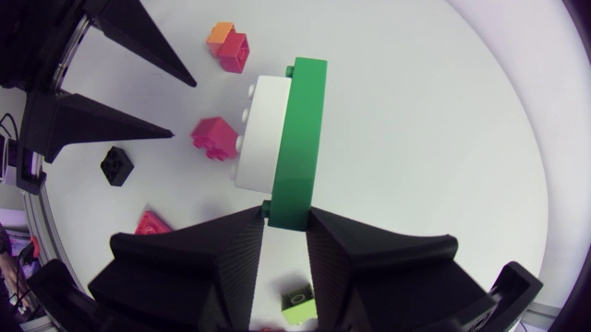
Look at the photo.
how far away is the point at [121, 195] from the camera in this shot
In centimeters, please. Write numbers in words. eighteen centimetres
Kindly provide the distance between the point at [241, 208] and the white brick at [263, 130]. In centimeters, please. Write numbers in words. nine centimetres
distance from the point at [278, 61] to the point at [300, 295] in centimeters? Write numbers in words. twenty-three centimetres
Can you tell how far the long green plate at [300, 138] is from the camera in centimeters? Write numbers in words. twelve centimetres
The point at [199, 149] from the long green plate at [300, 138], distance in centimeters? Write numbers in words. twelve centimetres
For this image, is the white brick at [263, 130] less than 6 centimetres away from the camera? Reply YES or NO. NO
